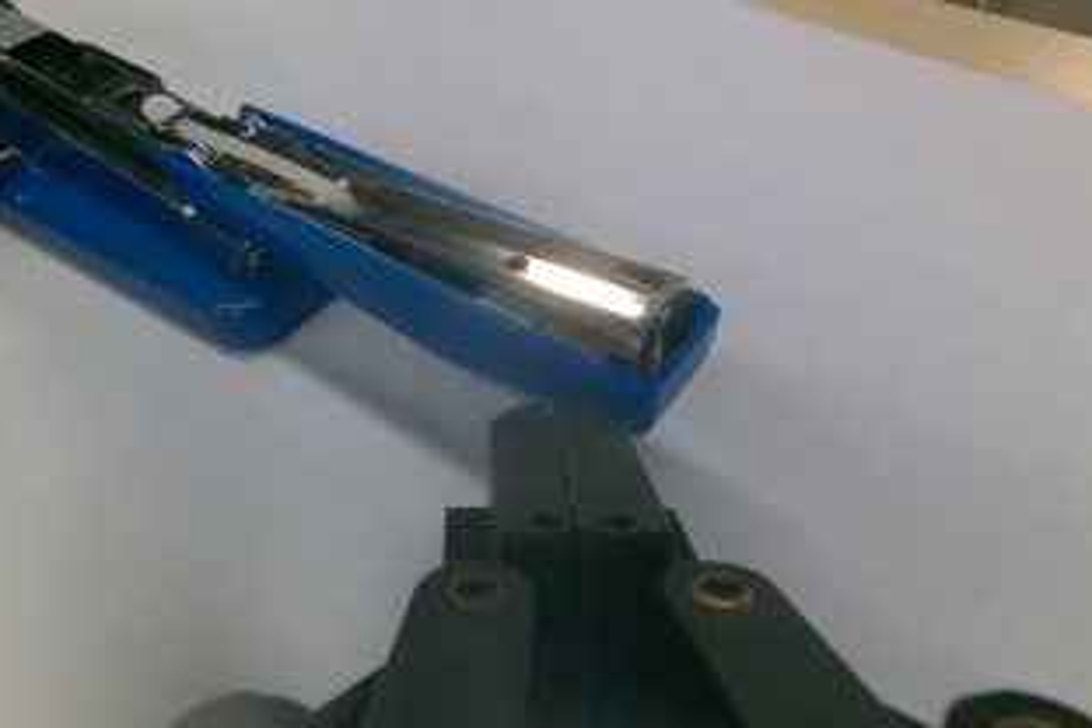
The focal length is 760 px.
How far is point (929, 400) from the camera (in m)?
0.151
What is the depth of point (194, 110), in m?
0.165
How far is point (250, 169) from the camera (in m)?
0.150
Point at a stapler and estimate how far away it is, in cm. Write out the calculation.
Position in the image: (239, 218)
Opposite edges: (251, 348), (335, 141)
Apparent span = √((335 - 251)² + (348 - 141)²) = 223 px
True span ≈ 4.6 cm
Distance from the camera = focal length × true span / apparent span = 760 × 4.6 / 223 = 15.7 cm
